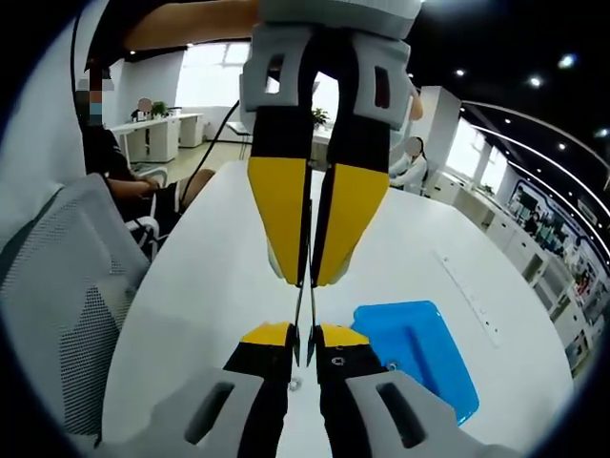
which one closer to camera, the spot at pixel (140, 237) or the spot at pixel (433, 201)?
Answer: The spot at pixel (140, 237) is closer to the camera.
Which is nearest the camera out of the spot at pixel (171, 110) and the spot at pixel (279, 165)?
Answer: That would be the spot at pixel (279, 165).
What is the depth value of the spot at pixel (372, 214), in cm?
Answer: Maybe 6.8 centimeters.
Give me the depth of the spot at pixel (382, 107). [cm]
Answer: It's 6.6 centimeters away.
quick q: the spot at pixel (459, 145) under 880 centimeters from the cam? Answer yes or no.
Answer: yes
Between the spot at pixel (372, 214) and the spot at pixel (433, 201), how far is it, in cm?
Answer: Around 98.1 centimeters.
